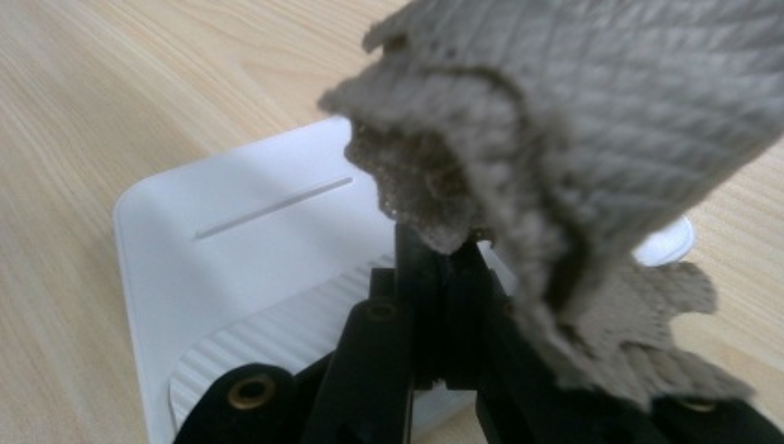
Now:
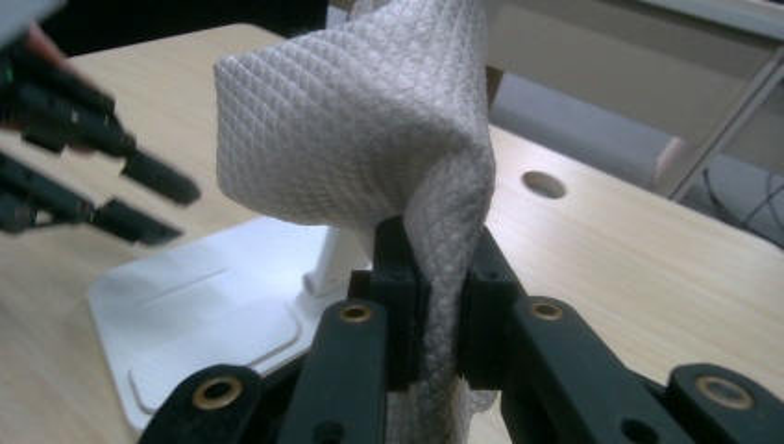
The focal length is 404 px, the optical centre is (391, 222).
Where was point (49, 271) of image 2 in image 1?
[81, 171]
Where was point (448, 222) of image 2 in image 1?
moved
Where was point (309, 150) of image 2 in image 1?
moved
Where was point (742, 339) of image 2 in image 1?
out of view
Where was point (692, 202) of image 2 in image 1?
out of view
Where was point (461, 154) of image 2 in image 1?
moved
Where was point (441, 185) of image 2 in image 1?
moved
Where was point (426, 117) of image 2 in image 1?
moved
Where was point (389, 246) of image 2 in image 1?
on the gripper
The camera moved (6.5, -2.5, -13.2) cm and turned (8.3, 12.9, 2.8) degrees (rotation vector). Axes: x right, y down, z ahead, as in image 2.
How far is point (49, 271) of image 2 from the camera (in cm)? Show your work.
Match in image 1: (81, 171)
Lens distortion: small
Corrected for the turn = (81, 171) rotated by (-8.3, -12.9, -2.8) degrees = (-96, 246)
Parallax in x = -96 − 49 = -145 px
Pixels from centre = -96 − 391 = -487 px
Depth = (focal length × move right − pixels from centre × move ahead) / parallax = (404 × 6.5 − (-487) × (-13.2)) / (-145) = (2626 − 6428.4) / (-145) = -3802.4 / (-145) = 26.2 cm
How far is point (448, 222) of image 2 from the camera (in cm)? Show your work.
Match in image 1: it moved, so can't triangulate
Estimated depth ≈ 8.0 cm
